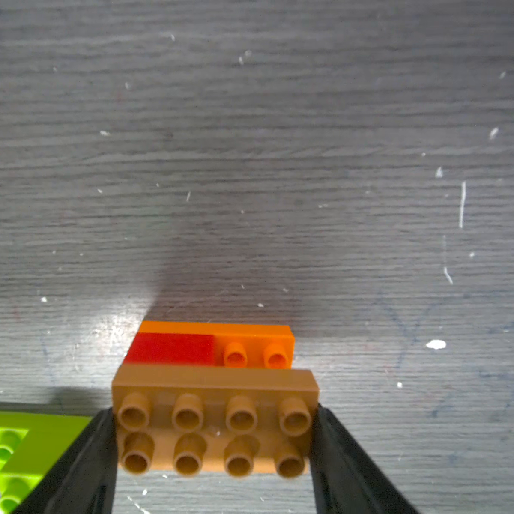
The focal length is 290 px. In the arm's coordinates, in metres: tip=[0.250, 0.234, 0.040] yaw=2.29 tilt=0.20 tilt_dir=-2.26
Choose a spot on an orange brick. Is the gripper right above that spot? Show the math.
Orange brick: at (250, 351)
Going straight down, the gripper lands at: (224, 422)
Offset right in the picture ≈ 0.010 m
Offset up in the picture ≈ 0.014 m
Picture right, in the arm's axes = (cos(yaw), sin(yaw)) = (cos(2.29), sin(2.29)) = (-0.659, 0.752)
Picture up, in the arm's axes = (-sin(yaw), cos(yaw)) = (-0.752, -0.659)
Move = offset right × picture right + offset up × picture up = 0.010 × (-0.659, 0.752) + 0.014 × (-0.752, -0.659) = (-0.017, -0.002) m
Target = tip + move = (0.250, 0.234) + (-0.017, -0.002) = (0.233, 0.232) m
Length of the move = √((-0.017)² + (-0.002)²) = 0.017 m
Lined up (within 0.02 m)? 0.017 < 0.02, so yes
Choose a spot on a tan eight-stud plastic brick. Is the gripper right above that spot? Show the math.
Tan eight-stud plastic brick: at (214, 426)
Going straight down, the gripper lands at: (224, 422)
Offset right in the picture ≈ -0.003 m
Offset up in the picture ≈ 0.006 m
Picture right, in the arm's axes = (cos(yaw), sin(yaw)) = (cos(2.29), sin(2.29)) = (-0.659, 0.752)
Picture up, in the arm's axes = (-sin(yaw), cos(yaw)) = (-0.752, -0.659)
Move = offset right × picture right + offset up × picture up = -0.003 × (-0.659, 0.752) + 0.006 × (-0.752, -0.659) = (-0.003, -0.006) m
Target = tip + move = (0.250, 0.234) + (-0.003, -0.006) = (0.247, 0.228) m
Length of the move = √((-0.003)² + (-0.006)²) = 0.007 m
Lined up (within 0.02 m)? 0.007 < 0.02, so yes
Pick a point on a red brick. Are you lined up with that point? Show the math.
Red brick: at (168, 349)
Going straight down, the gripper lands at: (224, 422)
Offset right in the picture ≈ -0.020 m
Offset up in the picture ≈ 0.020 m
Picture right, in the arm's axes = (cos(yaw), sin(yaw)) = (cos(2.29), sin(2.29)) = (-0.659, 0.752)
Picture up, in the arm's axes = (-sin(yaw), cos(yaw)) = (-0.752, -0.659)
Move = offset right × picture right + offset up × picture up = -0.020 × (-0.659, 0.752) + 0.020 × (-0.752, -0.659) = (-0.002, -0.028) m
Target = tip + move = (0.250, 0.234) + (-0.002, -0.028) = (0.248, 0.206) m
Length of the move = √((-0.002)² + (-0.028)²) = 0.028 m
Lined up (within 0.02 m)? 0.028 ≥ 0.02, so no
